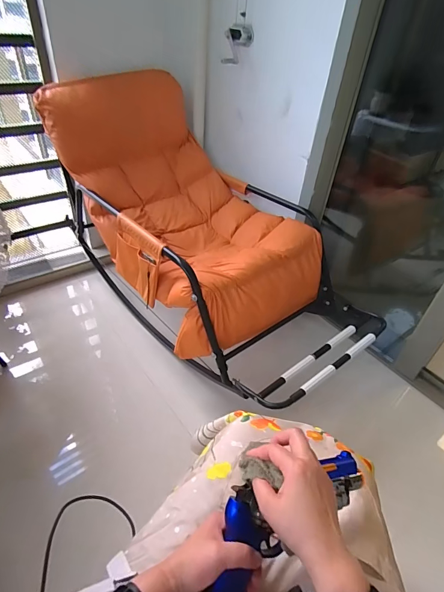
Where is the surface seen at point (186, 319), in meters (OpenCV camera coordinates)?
(-0.107, 0.069, 1.038)

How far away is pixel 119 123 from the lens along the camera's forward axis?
130.2 centimetres

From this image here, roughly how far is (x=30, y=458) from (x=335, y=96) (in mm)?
1785

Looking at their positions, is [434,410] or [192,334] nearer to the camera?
[192,334]

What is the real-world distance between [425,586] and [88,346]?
6.888ft

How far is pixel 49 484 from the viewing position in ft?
4.784

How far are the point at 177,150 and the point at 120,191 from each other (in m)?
0.322

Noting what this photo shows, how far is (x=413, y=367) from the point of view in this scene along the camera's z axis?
1.268m

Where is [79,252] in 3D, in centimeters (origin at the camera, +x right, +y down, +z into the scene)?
(-68.4, -20.7, 167.5)

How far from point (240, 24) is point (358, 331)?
3.794 ft

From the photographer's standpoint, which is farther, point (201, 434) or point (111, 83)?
point (111, 83)

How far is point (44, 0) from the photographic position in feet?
3.871

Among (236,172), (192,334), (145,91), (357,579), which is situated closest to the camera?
(357,579)

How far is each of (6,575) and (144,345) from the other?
0.920m

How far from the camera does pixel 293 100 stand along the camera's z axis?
47.88 inches

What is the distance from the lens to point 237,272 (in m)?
1.049

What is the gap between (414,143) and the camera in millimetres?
2280

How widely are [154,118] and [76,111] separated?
290 mm

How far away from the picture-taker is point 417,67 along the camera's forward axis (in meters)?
2.109

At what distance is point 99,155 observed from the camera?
1.283 meters

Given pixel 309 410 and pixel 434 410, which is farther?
pixel 434 410

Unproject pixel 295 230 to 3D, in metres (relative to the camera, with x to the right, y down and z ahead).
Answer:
(0.255, -0.229, 1.213)

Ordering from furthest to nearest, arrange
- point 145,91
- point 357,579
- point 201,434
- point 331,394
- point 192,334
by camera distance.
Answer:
1. point 145,91
2. point 331,394
3. point 192,334
4. point 201,434
5. point 357,579
